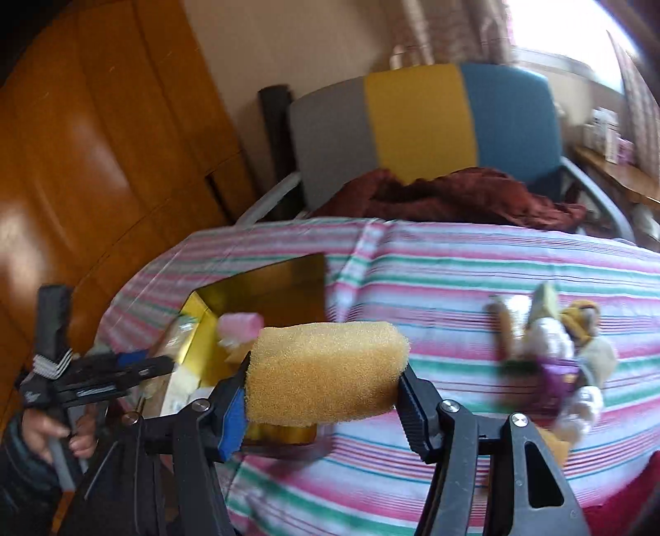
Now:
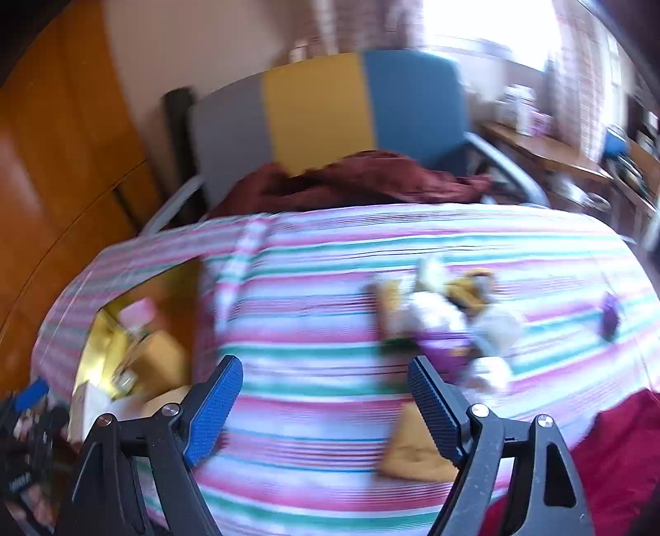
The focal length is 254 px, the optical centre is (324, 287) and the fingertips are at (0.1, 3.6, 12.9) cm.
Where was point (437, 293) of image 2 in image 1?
[557, 320]
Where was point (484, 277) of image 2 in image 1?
[592, 309]
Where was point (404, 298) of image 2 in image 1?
[523, 321]
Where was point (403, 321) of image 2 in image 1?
[525, 344]
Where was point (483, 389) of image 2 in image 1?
[583, 416]
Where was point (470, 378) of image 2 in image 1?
[574, 404]
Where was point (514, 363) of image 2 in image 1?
[605, 395]
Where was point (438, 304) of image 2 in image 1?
[559, 331]
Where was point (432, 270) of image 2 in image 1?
[551, 298]
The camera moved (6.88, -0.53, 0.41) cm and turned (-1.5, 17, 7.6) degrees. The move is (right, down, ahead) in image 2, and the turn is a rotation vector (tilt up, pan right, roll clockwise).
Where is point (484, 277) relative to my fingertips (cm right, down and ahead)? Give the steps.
Match in image 1: (592, 309)
Lens distortion: too large to triangulate
Estimated depth ~ 24.4 cm
Right of the camera ~ 18.0 cm
Down from the camera ~ -1.2 cm
From the fingertips = (right, down, depth) - fingertips = (18.0, -1.2, 24.4) - (0.1, 3.6, 12.9) = (17.9, -4.8, 11.5) cm
Is that point where the fingertips would close? no
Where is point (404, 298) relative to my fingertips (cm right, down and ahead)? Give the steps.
Match in image 1: (523, 321)
Lens distortion: too large to triangulate
Estimated depth ~ 28.7 cm
Right of the camera ~ 9.4 cm
Down from the camera ~ 1.2 cm
From the fingertips = (right, down, depth) - fingertips = (9.4, 1.2, 28.7) - (0.1, 3.6, 12.9) = (9.3, -2.4, 15.8) cm
Is that point where the fingertips would close? no
